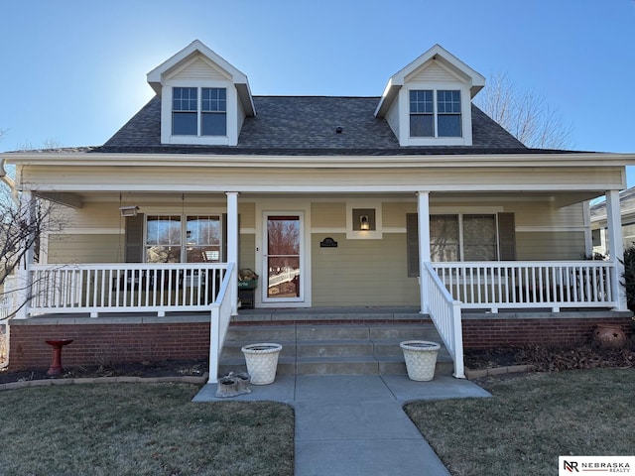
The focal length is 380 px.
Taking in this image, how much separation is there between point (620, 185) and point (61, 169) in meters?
10.1

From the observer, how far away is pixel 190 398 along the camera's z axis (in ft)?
15.7

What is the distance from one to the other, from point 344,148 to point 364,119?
2.20 metres

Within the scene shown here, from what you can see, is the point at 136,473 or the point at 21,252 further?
the point at 21,252

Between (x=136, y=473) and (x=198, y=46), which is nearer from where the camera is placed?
(x=136, y=473)

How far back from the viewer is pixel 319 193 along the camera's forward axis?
8.12 m

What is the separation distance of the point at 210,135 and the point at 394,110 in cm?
443

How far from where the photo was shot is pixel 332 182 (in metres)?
7.15

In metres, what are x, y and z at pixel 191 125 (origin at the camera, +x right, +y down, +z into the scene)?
(-2.79, -2.51, 8.56)

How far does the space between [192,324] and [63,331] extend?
2130 millimetres

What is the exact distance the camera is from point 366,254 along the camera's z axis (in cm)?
880

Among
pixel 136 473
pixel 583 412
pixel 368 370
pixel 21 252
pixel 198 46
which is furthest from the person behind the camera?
pixel 198 46

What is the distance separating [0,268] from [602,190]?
13.5m

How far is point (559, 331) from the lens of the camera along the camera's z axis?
6.85 m

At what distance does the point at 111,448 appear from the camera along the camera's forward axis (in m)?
3.45

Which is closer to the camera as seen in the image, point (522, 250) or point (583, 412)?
point (583, 412)

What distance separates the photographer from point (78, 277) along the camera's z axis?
6758 mm

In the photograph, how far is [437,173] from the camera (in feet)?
23.5

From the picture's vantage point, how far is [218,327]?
5676 mm

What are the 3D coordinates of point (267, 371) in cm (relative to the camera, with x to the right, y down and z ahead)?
(-69, 184, 530)

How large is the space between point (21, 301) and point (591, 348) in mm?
9633

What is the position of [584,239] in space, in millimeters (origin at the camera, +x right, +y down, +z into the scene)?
(6404, 36, 9211)

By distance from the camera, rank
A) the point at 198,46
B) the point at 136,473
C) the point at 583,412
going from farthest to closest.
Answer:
the point at 198,46, the point at 583,412, the point at 136,473
